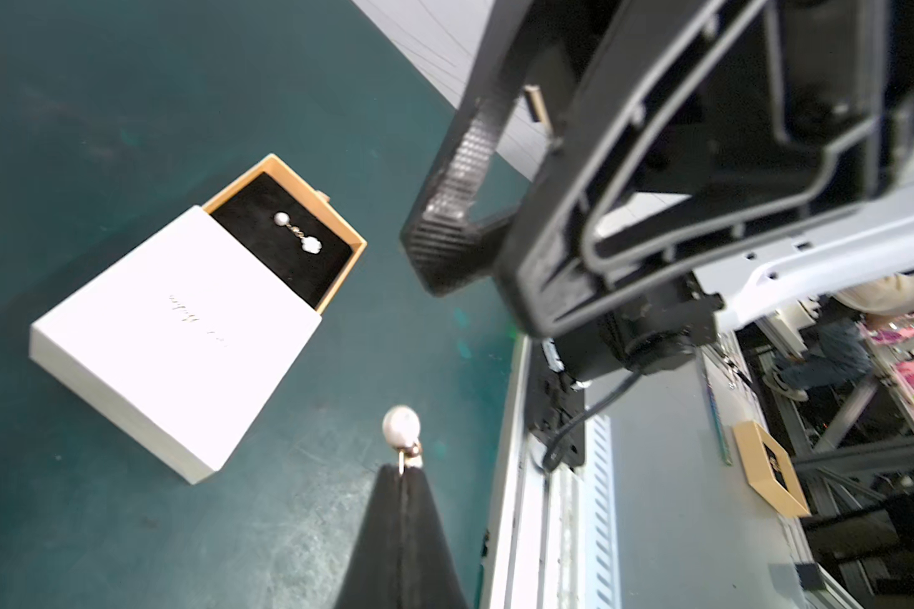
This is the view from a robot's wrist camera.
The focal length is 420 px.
Q1. Placing a thin print of this photo face up on a lightbox and looking down, which side would the earring appear on: right or left?
A1. left

Q2. With 12 o'clock as straight ahead, which is closer to the direction of the earring for a viewer in front of the camera looking back at it: 9 o'clock or 3 o'clock?
A2. 3 o'clock

